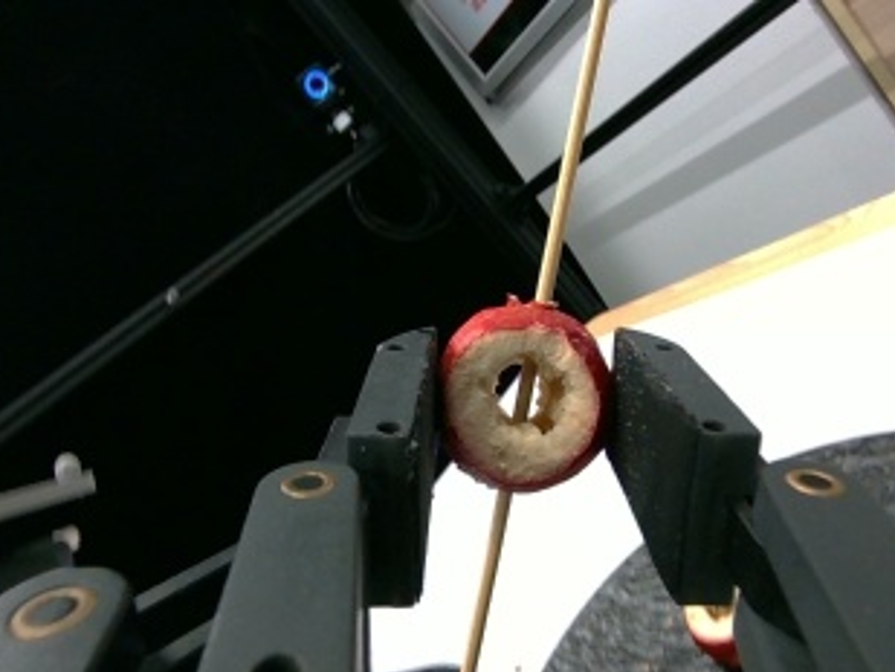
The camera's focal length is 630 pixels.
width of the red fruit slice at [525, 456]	2.5 cm
